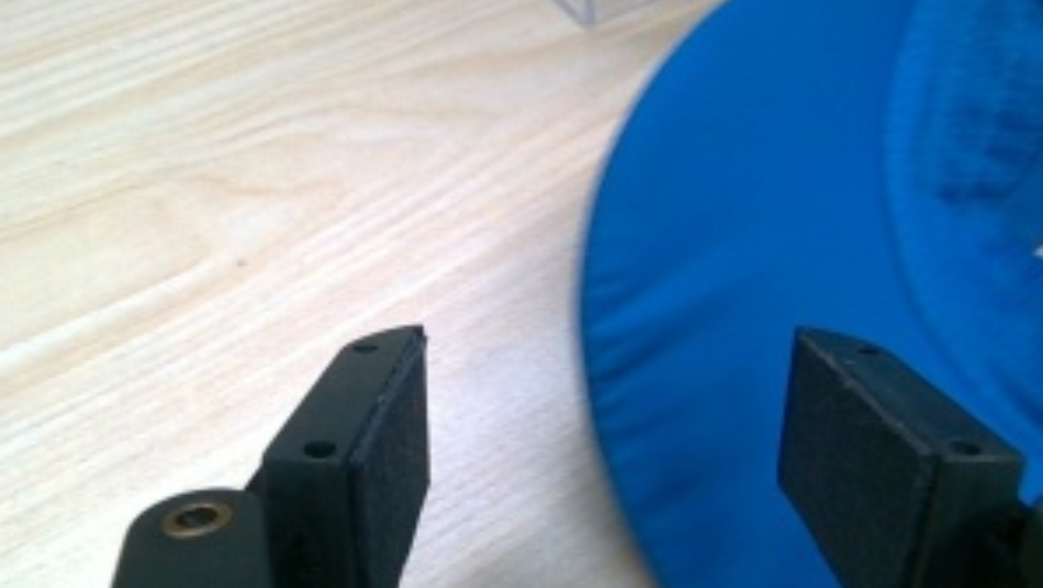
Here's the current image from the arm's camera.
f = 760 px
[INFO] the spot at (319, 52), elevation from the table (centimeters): 0
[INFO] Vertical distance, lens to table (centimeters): 12
